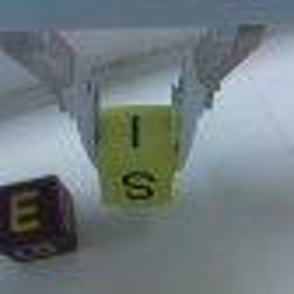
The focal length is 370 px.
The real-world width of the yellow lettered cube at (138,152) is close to 35 mm.
